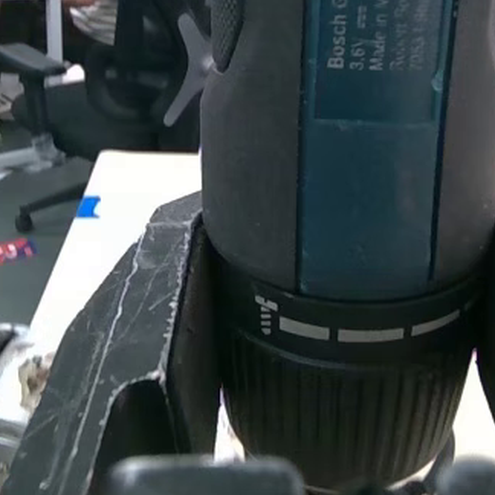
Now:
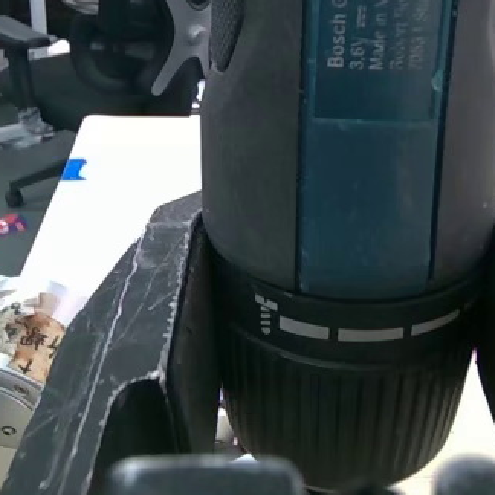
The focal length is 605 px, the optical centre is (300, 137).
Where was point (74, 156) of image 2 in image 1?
[88, 194]
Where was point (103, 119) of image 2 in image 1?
[117, 156]
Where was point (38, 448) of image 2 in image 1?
on the gripper
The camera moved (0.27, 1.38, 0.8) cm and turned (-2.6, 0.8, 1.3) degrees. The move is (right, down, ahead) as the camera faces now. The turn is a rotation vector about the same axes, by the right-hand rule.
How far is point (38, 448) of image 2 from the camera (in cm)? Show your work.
In image 1: it moves with the camera, so can't triangulate
Depth ~ 5.2 cm
